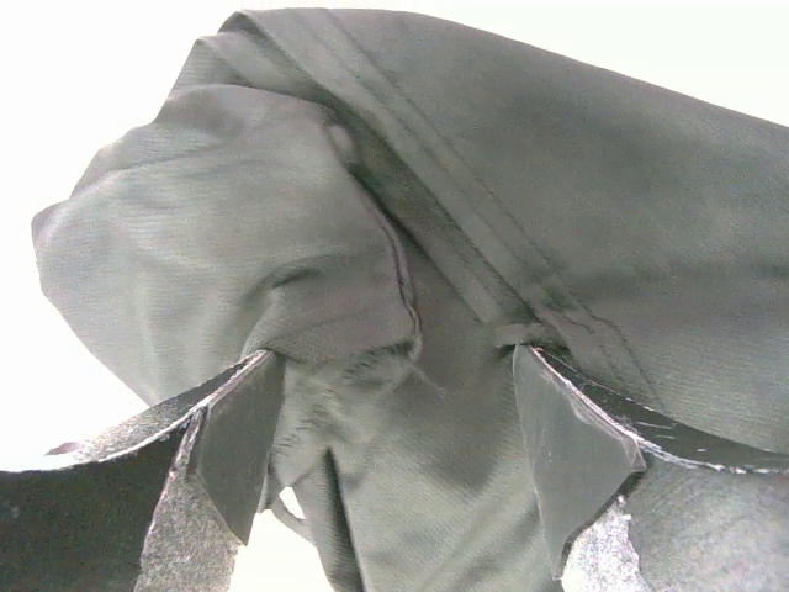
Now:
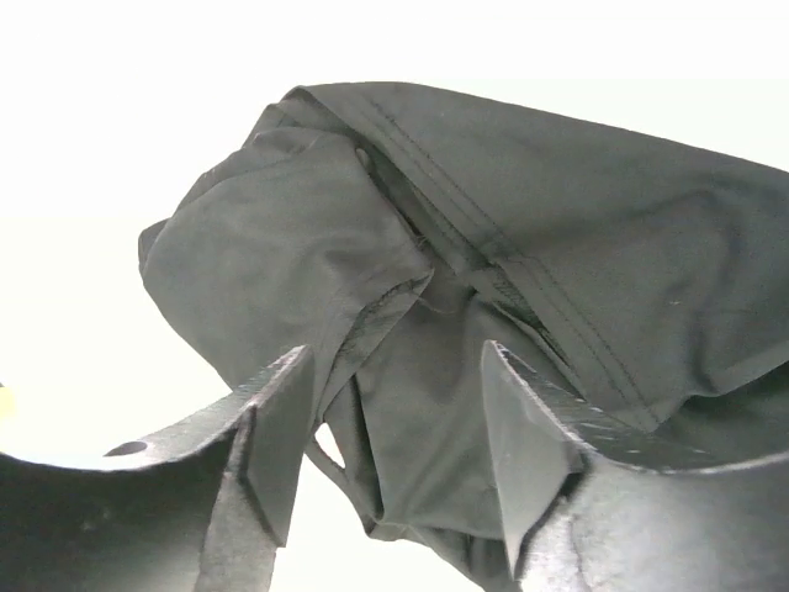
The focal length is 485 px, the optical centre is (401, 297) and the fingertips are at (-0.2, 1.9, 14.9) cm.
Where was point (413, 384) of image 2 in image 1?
[413, 470]
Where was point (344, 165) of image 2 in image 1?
[307, 156]
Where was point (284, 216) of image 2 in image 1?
[213, 231]
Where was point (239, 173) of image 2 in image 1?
[142, 162]
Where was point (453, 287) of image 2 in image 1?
[476, 344]
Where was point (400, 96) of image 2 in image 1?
[406, 39]
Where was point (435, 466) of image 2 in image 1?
[441, 578]
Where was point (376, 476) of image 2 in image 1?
[360, 576]
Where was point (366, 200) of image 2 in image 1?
[340, 213]
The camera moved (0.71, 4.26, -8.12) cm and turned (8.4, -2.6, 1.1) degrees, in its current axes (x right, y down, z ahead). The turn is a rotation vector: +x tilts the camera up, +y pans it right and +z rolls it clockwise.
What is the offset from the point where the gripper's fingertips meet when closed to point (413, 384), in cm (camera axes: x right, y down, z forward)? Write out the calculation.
Match in image 1: (413, 470)
Lens distortion: small
With the camera's turn undone = (413, 470) rotated by (-8.4, 2.6, -1.1) degrees = (441, 555)
Disparity in y = 555 - 384 = 171 px
Pixels from centre = 555 - 297 = 258 px
Depth = (focal length × move down - pixels from centre × move ahead) / disparity = (485 × 4.26 - 258 × (-8.12)) / 171 = (2066.1 - (-2094.96)) / 171 = 4161.06 / 171 = 24.3 cm
Right of the camera = (x - centre x) × depth / focal length = (413 - 401) × 24.3 / 485 = 0.6 cm
Down from the camera = (y - centre y) × depth / focal length = (384 - 297) × 24.3 / 485 = 4.4 cm
Offset = (right, down, depth) - fingertips = (0.6, 4.4, 24.3) - (-0.2, 1.9, 14.9) = (0.8, 2.5, 9.4) cm
Would the fingertips close on that exact spot? no
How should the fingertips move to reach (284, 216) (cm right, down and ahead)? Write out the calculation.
Match in image 1: (213, 231)
Lens distortion: small
With the camera's turn undone = (213, 231) rotated by (-8.4, 2.6, -1.1) degrees = (239, 306)
Disparity in y = 306 - 216 = 90 px
Pixels from centre = 306 - 297 = 9 px
Depth = (focal length × move down - pixels from centre × move ahead) / disparity = (485 × 4.26 - 9 × (-8.12)) / 90 = (2066.1 - (-73.08)) / 90 = 2139.18 / 90 = 23.8 cm
Right of the camera = (x - centre x) × depth / focal length = (284 - 401) × 23.8 / 485 = -5.7 cm
Down from the camera = (y - centre y) × depth / focal length = (216 - 297) × 23.8 / 485 = -4.0 cm
Offset = (right, down, depth) - fingertips = (-5.7, -4.0, 23.8) - (-0.2, 1.9, 14.9) = (-5.5, -5.9, 8.9) cm
Would the fingertips close on that exact spot? no
